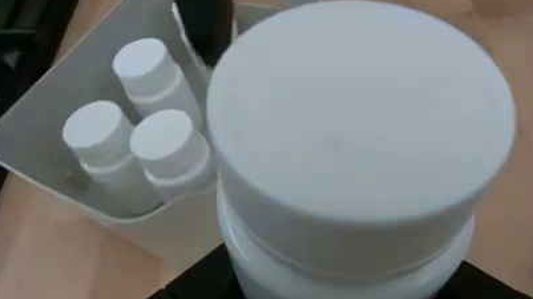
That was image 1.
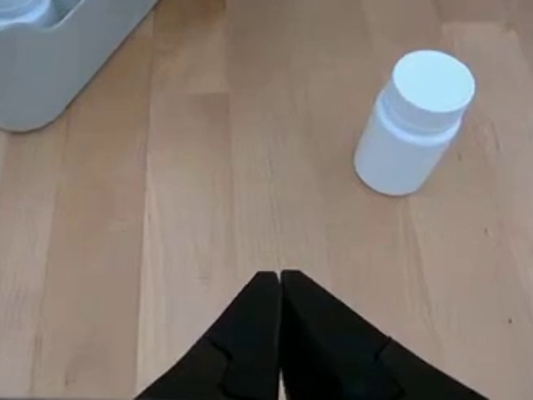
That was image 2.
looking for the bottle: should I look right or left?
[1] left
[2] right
2
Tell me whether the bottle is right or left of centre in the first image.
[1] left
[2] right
1
